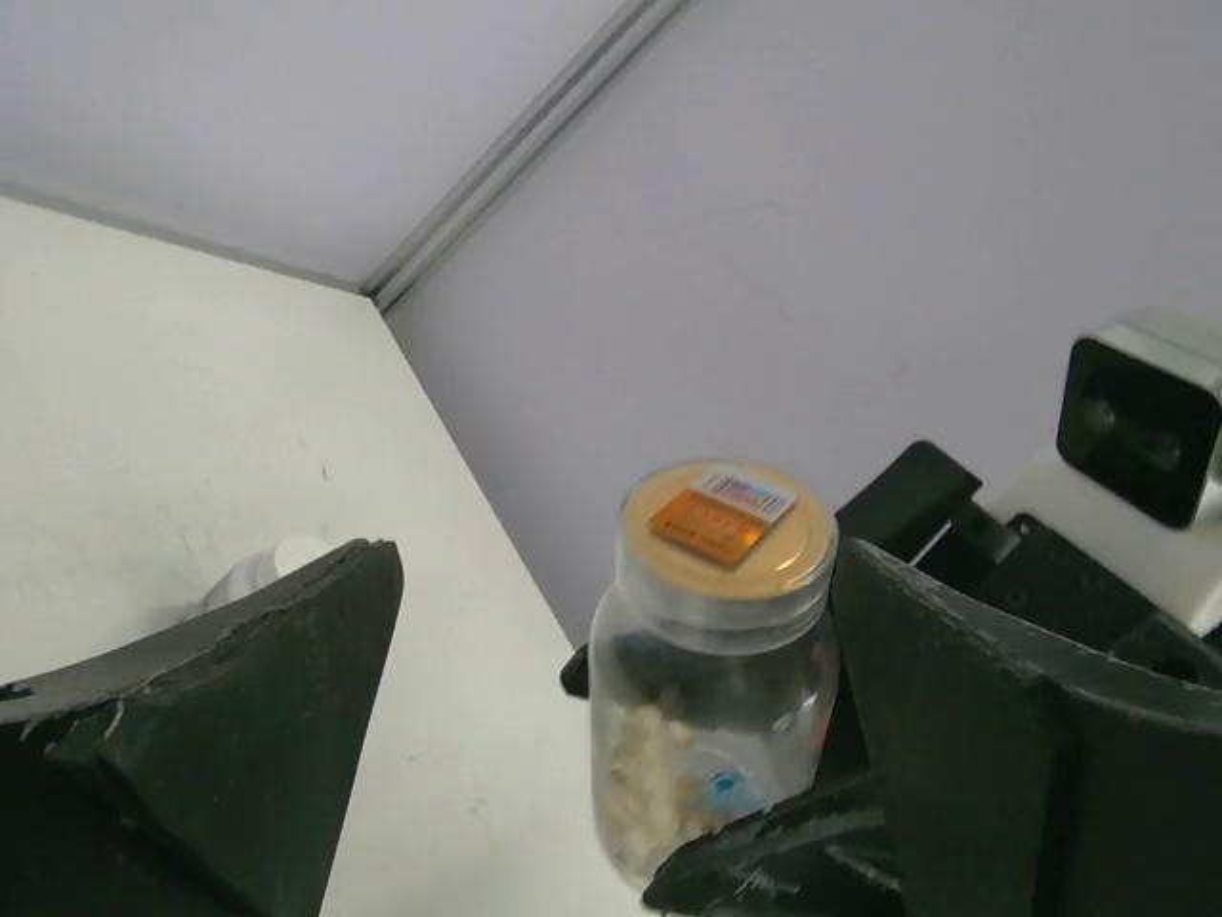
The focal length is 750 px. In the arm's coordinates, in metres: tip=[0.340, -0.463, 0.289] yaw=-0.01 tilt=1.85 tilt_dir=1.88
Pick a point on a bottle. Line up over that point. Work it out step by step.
Bottle: pixel (715, 658)
Spot straight below the gripper: (612, 556)
Offset right in the picture: about 0.014 m
Offset up in the picture: about -0.026 m
Picture right, in the arm's axes = (cos(yaw), sin(yaw)) = (cos(-0.01), sin(-0.01)) = (1.000, -0.010)
Picture up, in the arm's axes = (-sin(yaw), cos(yaw)) = (0.010, 1.000)
Move = offset right * picture right + offset up * picture up = 0.014 * (1.000, -0.010) + (-0.026) * (0.010, 1.000) = (0.014, -0.026) m
Goal = tip + move = (0.340, -0.463) + (0.014, -0.026) = (0.354, -0.489) m
Distance to move = sqrt(0.014^2 + (-0.026)^2) = 0.030 m
Lined up before moving (within 0.02 m)? 0.030 >= 0.02, so no
